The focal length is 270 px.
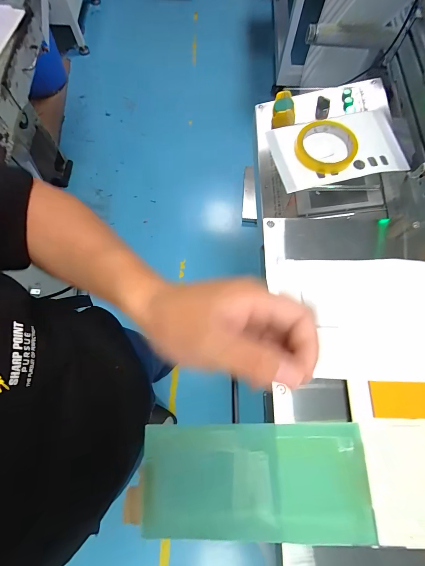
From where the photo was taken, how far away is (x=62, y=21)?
1.83 meters

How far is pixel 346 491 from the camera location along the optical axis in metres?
0.24

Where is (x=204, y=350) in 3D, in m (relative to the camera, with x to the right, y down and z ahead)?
(-0.005, 0.040, 0.161)

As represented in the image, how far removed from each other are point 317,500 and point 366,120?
0.56m

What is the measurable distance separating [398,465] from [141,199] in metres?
1.68

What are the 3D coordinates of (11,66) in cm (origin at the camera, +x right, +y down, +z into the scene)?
(-56.0, -60.4, 76.4)

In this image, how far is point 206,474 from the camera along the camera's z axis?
0.25 metres

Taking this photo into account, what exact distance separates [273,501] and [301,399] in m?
0.09

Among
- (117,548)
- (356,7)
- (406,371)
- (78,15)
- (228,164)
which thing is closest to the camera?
(406,371)

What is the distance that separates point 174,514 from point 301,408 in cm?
14.7

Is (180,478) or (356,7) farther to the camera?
(356,7)

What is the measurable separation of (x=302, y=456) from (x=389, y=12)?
1.68m

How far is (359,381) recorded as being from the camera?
261mm

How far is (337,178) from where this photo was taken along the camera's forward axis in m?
0.44

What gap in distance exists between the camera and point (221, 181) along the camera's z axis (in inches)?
64.96

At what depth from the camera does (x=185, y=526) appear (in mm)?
237

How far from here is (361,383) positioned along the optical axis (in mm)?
261

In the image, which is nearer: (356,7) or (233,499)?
(233,499)

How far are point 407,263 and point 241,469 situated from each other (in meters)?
0.27

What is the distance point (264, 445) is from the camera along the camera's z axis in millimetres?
252

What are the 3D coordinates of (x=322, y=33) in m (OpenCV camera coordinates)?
(0.503, -1.147, 1.256)

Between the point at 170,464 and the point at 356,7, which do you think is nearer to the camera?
the point at 170,464

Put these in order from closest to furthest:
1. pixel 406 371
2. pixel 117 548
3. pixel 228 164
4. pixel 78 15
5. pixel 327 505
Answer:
1. pixel 327 505
2. pixel 406 371
3. pixel 117 548
4. pixel 228 164
5. pixel 78 15
